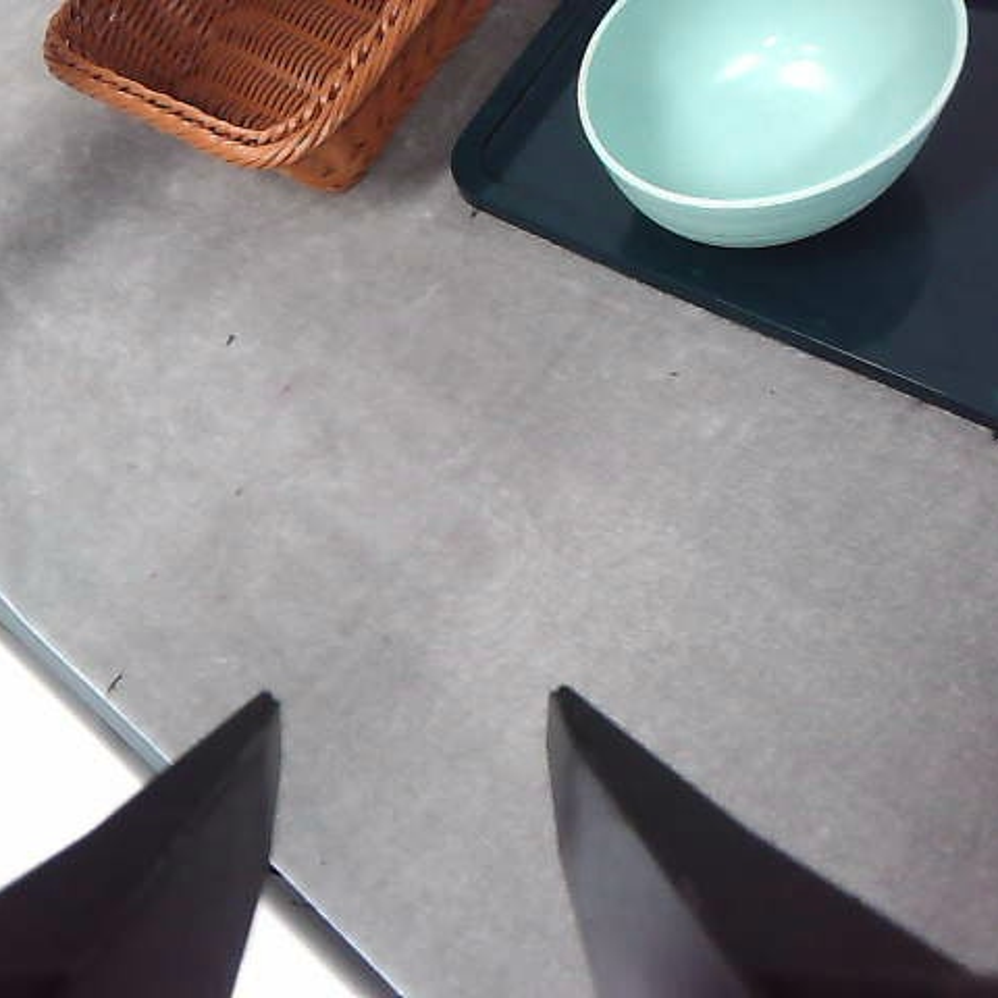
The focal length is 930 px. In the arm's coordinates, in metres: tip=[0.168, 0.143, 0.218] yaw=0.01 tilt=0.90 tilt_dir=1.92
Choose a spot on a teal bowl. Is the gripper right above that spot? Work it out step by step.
Teal bowl: at (751, 123)
Going straight down, the gripper lands at: (655, 861)
Gap right in the image ≈ 0.068 m
Gap up in the image ≈ 0.265 m
Image right, in the arm's axes = (cos(yaw), sin(yaw)) = (cos(0.01), sin(0.01)) = (1.000, 0.010)
Image up, in the arm's axes = (-sin(yaw), cos(yaw)) = (-0.010, 1.000)
Move = gap right × image right + gap up × image up = 0.068 × (1.000, 0.010) + 0.265 × (-0.010, 1.000) = (0.065, 0.266) m
New position = tip + move = (0.168, 0.143) + (0.065, 0.266) = (0.233, 0.409) m
Distance to move = √(0.065² + 0.266²) = 0.274 m
Lined up (within 0.02 m)? 0.274 ≥ 0.02, so no
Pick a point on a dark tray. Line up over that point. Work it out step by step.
Dark tray: at (930, 292)
Going straight down, the gripper lands at: (655, 861)
Gap right in the image ≈ 0.113 m
Gap up in the image ≈ 0.178 m
Image right, in the arm's axes = (cos(yaw), sin(yaw)) = (cos(0.01), sin(0.01)) = (1.000, 0.010)
Image up, in the arm's axes = (-sin(yaw), cos(yaw)) = (-0.010, 1.000)
Move = gap right × image right + gap up × image up = 0.113 × (1.000, 0.010) + 0.178 × (-0.010, 1.000) = (0.111, 0.179) m
New position = tip + move = (0.168, 0.143) + (0.111, 0.179) = (0.279, 0.322) m
Distance to move = √(0.111² + 0.179²) = 0.211 m
Lined up to begin with (within 0.02 m)? 0.211 ≥ 0.02, so no
